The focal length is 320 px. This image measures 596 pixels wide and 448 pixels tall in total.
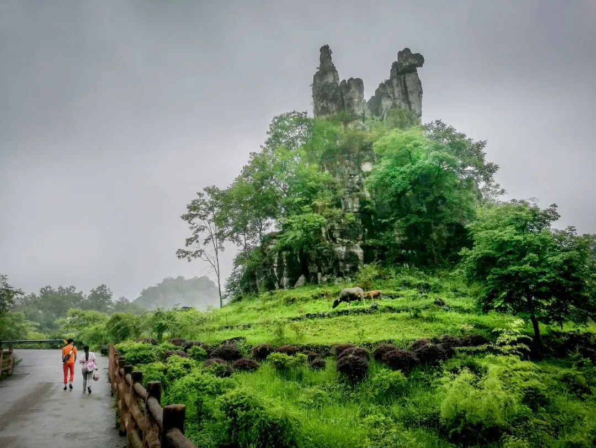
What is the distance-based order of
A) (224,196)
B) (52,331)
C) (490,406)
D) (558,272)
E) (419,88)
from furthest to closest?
(52,331), (419,88), (224,196), (558,272), (490,406)

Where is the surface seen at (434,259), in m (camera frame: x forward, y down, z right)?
(29.12, 3.28, 12.43)

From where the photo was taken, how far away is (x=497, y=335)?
38.7ft

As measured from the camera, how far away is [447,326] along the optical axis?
13844 millimetres

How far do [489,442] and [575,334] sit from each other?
792 cm

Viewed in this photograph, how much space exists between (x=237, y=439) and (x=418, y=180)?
29377mm

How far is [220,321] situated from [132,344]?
10.8 metres

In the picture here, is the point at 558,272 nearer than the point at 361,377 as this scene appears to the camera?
No

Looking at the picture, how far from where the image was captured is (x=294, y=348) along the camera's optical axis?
1151cm

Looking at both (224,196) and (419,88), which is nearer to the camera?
(224,196)

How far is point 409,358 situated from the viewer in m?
9.34

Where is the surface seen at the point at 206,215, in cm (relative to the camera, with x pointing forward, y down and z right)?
(3928, -109, -1133)

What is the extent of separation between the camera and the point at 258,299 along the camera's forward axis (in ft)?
96.1

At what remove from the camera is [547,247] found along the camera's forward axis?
11617mm

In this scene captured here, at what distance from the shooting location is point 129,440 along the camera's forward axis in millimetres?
5082

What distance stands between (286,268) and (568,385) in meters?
25.3

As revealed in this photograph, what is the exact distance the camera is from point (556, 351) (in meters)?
10.8

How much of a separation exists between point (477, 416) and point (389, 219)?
86.1ft

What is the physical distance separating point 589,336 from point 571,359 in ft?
6.23

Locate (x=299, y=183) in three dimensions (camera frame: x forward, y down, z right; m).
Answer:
(35.34, -4.53, 0.15)

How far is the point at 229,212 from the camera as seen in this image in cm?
3684

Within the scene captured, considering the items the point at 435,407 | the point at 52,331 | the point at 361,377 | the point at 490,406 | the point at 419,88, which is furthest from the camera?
the point at 52,331

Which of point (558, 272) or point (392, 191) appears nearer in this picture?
point (558, 272)
